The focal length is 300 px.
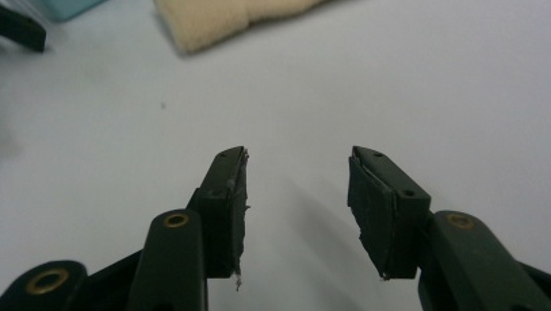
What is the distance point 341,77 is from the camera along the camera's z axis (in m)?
0.186

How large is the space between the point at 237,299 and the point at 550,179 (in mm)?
155

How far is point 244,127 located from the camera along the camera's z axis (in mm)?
170

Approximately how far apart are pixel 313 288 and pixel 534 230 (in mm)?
98

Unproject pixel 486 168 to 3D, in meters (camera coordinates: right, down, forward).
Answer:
(0.104, 0.006, 0.145)

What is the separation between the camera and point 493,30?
0.652 ft

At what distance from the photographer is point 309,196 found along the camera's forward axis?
14.4 cm

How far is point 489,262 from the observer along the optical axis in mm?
54

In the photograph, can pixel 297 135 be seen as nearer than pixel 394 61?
Yes

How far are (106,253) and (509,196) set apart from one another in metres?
0.190

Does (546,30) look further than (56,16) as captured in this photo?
No

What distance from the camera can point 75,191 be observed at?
0.157 m

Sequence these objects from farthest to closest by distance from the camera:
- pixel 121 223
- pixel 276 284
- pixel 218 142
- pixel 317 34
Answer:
pixel 317 34 → pixel 218 142 → pixel 121 223 → pixel 276 284

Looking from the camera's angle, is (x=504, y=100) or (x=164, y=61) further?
(x=164, y=61)

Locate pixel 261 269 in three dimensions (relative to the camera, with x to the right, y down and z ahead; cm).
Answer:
(-0.6, 5.0, 12.8)

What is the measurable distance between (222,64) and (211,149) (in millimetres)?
69

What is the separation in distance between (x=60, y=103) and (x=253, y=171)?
5.61 inches

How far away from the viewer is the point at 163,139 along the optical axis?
6.71 inches

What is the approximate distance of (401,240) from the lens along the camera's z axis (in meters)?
0.070

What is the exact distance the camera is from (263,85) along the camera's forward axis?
187 mm

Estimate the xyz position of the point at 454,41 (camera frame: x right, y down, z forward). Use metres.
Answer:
(0.120, -0.077, 0.196)

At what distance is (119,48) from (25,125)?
82 mm

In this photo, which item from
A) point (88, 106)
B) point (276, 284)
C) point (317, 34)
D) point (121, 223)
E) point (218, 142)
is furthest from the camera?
point (317, 34)
